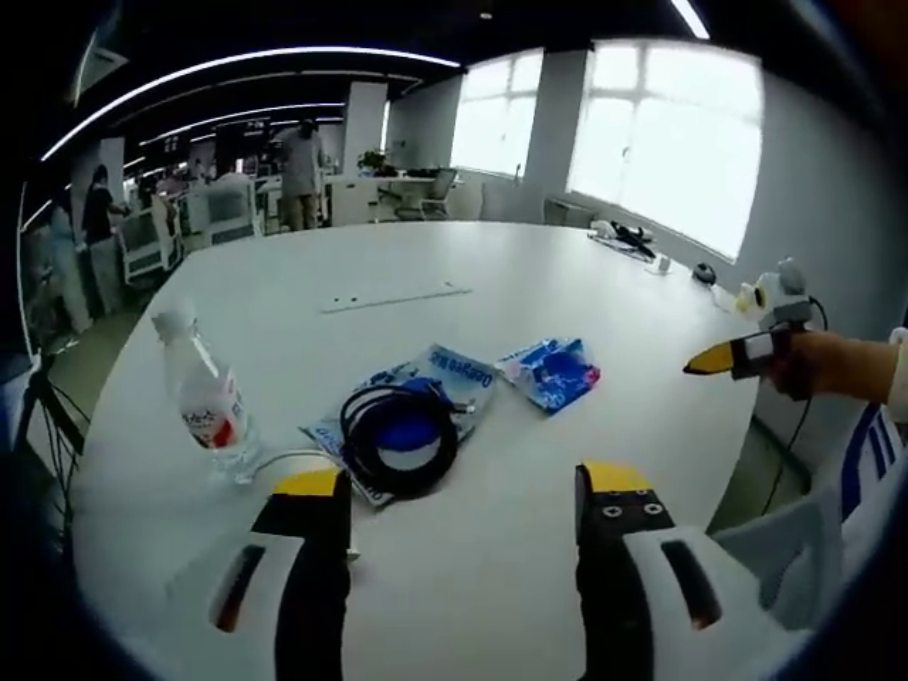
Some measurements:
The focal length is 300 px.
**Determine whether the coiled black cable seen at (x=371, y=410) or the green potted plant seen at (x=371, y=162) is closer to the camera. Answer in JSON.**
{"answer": "coiled black cable"}

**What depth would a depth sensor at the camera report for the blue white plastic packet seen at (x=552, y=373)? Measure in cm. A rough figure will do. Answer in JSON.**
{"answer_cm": 39}

